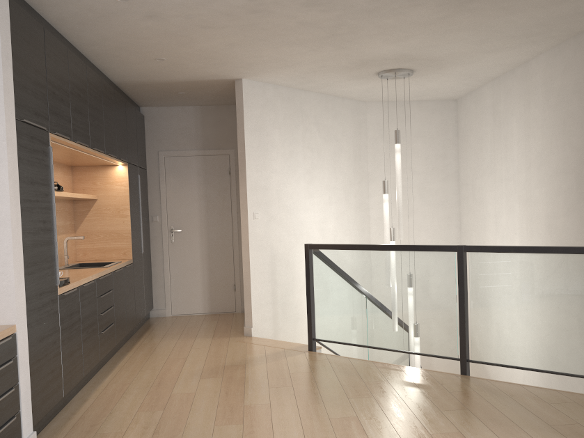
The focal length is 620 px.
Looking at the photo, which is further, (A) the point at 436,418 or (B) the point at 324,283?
(B) the point at 324,283

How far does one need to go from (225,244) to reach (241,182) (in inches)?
67.7

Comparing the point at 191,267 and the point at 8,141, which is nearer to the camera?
the point at 8,141

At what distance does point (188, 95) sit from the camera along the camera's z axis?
7.25 metres

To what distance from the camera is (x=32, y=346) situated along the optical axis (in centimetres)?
365

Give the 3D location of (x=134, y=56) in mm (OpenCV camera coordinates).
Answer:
(-1364, -1406, 5423)

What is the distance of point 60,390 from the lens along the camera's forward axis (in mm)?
4126

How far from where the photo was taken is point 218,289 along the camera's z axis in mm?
8048

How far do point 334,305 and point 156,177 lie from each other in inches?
137

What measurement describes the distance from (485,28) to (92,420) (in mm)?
4093

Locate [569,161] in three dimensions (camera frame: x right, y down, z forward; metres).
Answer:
(2.42, -0.50, 5.35)

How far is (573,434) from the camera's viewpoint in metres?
3.41

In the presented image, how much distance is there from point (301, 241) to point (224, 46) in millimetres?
2658

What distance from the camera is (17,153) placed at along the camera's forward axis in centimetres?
357

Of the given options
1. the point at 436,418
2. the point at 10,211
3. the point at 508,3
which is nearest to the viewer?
the point at 10,211

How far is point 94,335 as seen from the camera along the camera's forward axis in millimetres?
5036

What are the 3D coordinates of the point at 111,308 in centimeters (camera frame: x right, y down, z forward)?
(-164, 81, 561)

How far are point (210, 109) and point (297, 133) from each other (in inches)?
59.3

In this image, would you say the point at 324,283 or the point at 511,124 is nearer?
the point at 324,283

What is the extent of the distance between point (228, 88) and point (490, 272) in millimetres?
3711

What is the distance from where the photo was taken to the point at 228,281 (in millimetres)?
8057

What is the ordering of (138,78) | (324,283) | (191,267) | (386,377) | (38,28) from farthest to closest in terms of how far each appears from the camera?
(191,267) > (138,78) > (324,283) > (386,377) > (38,28)

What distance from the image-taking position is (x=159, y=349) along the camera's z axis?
6.08 m
